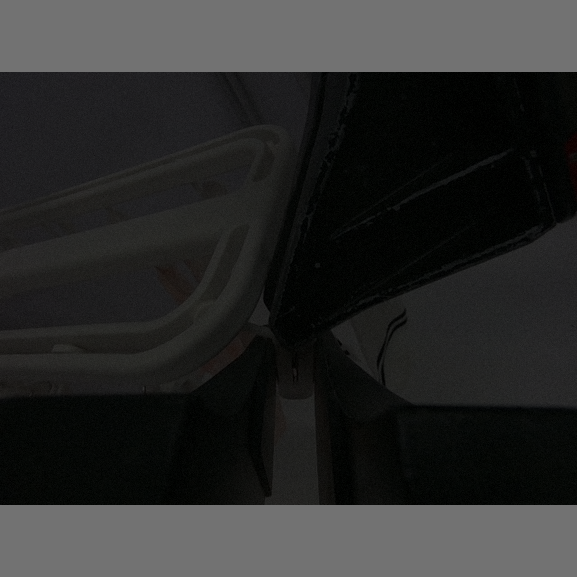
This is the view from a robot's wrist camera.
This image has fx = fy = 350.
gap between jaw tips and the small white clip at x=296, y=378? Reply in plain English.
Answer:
The distance from the fingertips to the small white clip at x=296, y=378 is 0.025 m.
